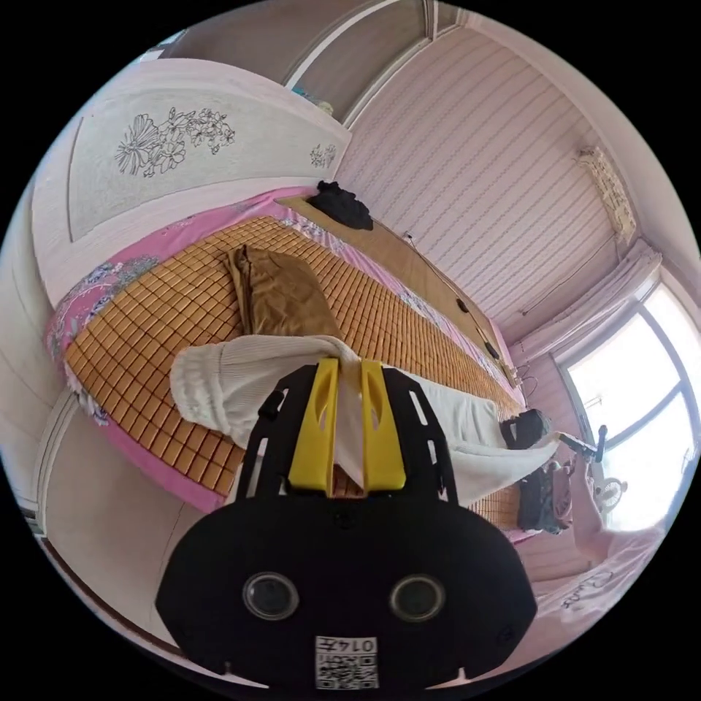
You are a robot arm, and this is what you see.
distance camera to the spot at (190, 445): 0.24 m
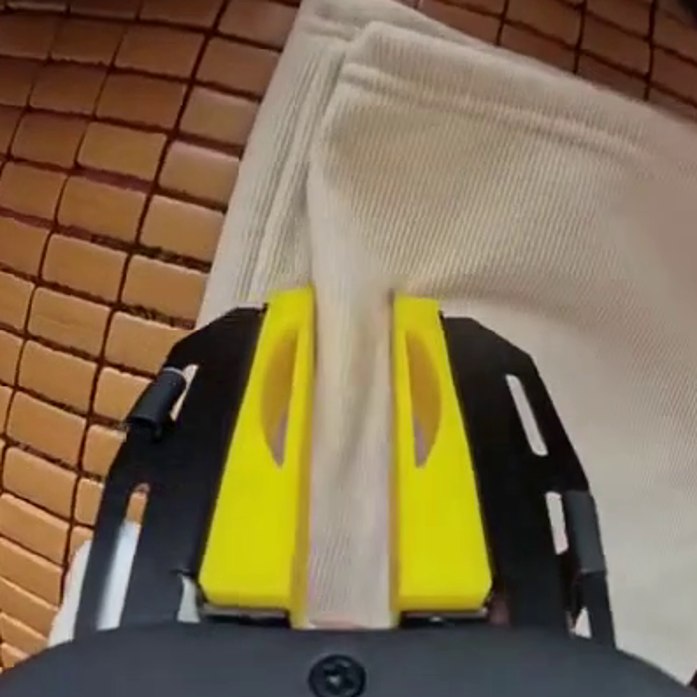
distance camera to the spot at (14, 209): 0.17 m
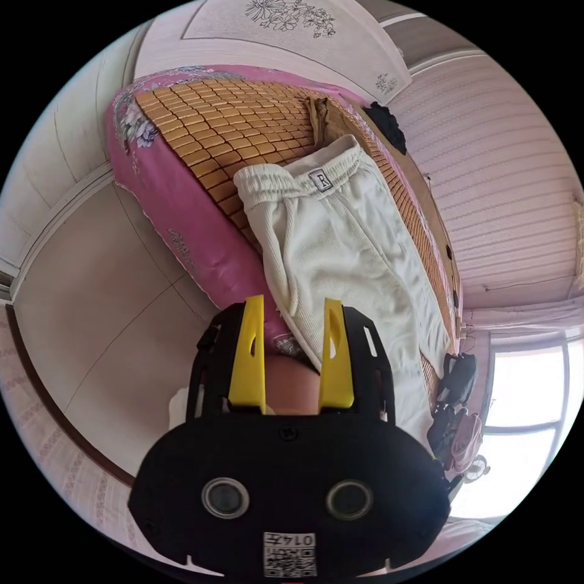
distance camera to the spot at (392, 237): 0.39 m
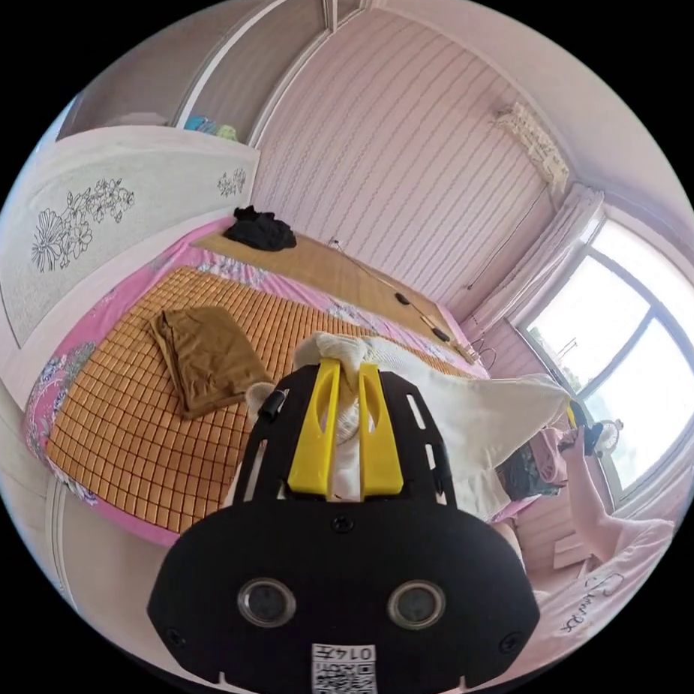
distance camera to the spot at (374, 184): 1.41 m
